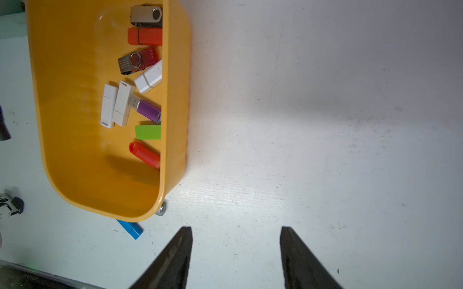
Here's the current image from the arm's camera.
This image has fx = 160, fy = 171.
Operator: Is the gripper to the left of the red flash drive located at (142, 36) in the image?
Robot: No.
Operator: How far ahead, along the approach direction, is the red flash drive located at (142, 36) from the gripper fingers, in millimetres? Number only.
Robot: 168
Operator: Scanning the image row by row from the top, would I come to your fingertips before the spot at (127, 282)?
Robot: Yes.
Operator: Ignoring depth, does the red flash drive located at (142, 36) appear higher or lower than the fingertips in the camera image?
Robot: Higher.
